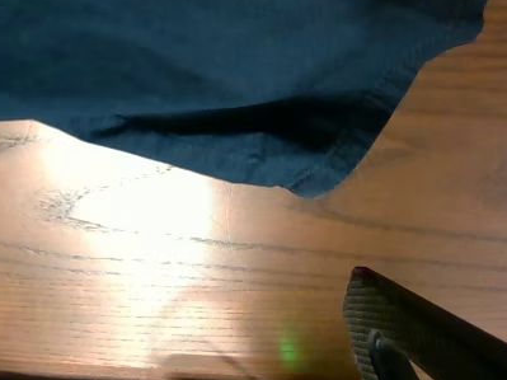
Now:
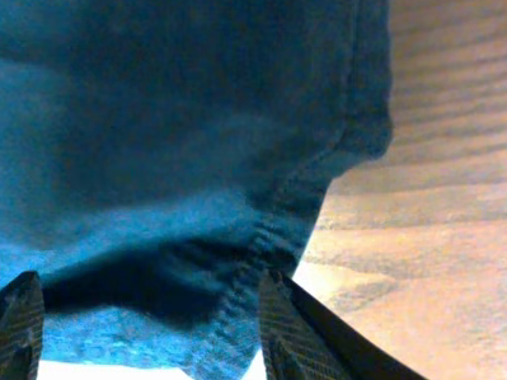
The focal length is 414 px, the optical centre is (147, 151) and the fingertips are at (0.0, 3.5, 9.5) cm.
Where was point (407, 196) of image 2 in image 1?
[436, 93]
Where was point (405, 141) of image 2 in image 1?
[448, 55]
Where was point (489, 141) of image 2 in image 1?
[501, 63]
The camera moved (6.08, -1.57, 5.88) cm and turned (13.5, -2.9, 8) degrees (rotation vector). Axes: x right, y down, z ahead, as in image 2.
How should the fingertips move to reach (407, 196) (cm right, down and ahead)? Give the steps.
Same point in image 1: (436, 93)
Lens distortion: small
Corrected for the turn = (436, 93) rotated by (-13.5, 2.9, -8) degrees = (459, 148)
Shift in x = 459 - 407 = 52 px
Pixels from centre = 459 - 147 = 312 px
Depth = (focal length * move right - pixels from centre * move ahead) / shift = (414 * 6.08 - 312 * 5.88) / 52 = (2517.12 - 1834.56) / 52 = 682.56 / 52 = 13.1 cm
Right of the camera = (x - centre x) * depth / focal length = (407 - 147) * 13.1 / 414 = 8.2 cm
Down from the camera = (y - centre y) * depth / focal length = (196 - 151) * 13.1 / 414 = 1.4 cm
From the fingertips = (right, down, depth) - fingertips = (8.2, 1.4, 13.1) - (0.0, 3.5, 9.5) = (8.2, -2.1, 3.6) cm
Would closing now pinch that exact spot? no
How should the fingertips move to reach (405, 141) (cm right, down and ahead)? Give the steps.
Same point in image 1: (448, 55)
Lens distortion: small
Corrected for the turn = (448, 55) rotated by (-13.5, 2.9, -8) degrees = (459, 110)
Shift in x = 459 - 405 = 54 px
Pixels from centre = 459 - 147 = 312 px
Depth = (focal length * move right - pixels from centre * move ahead) / shift = (414 * 6.08 - 312 * 5.88) / 54 = (2517.12 - 1834.56) / 54 = 682.56 / 54 = 12.6 cm
Right of the camera = (x - centre x) * depth / focal length = (405 - 147) * 12.6 / 414 = 7.9 cm
Down from the camera = (y - centre y) * depth / focal length = (141 - 151) * 12.6 / 414 = -0.3 cm
From the fingertips = (right, down, depth) - fingertips = (7.9, -0.3, 12.6) - (0.0, 3.5, 9.5) = (7.9, -3.8, 3.1) cm
Would closing now pinch that exact spot? no
